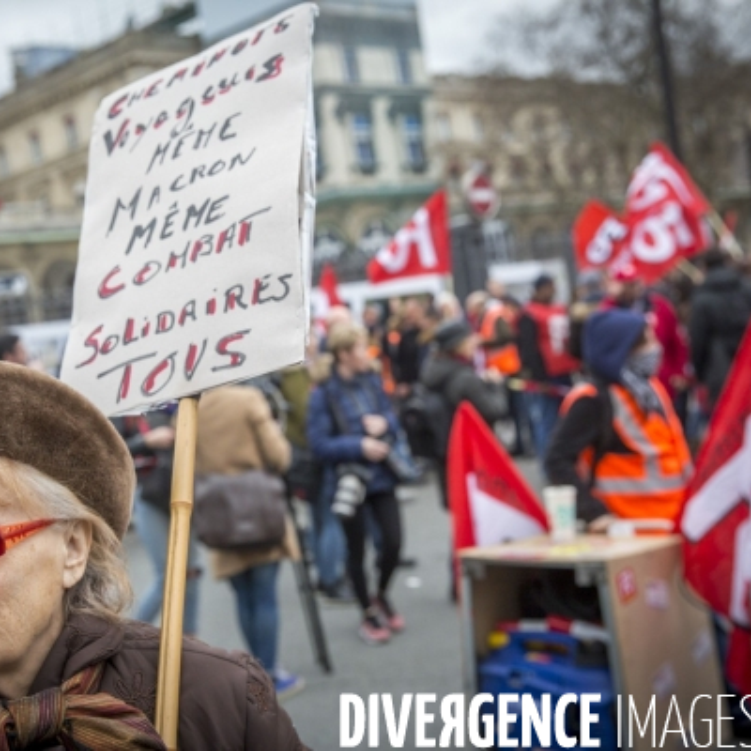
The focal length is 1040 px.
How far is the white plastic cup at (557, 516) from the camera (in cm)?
371.1
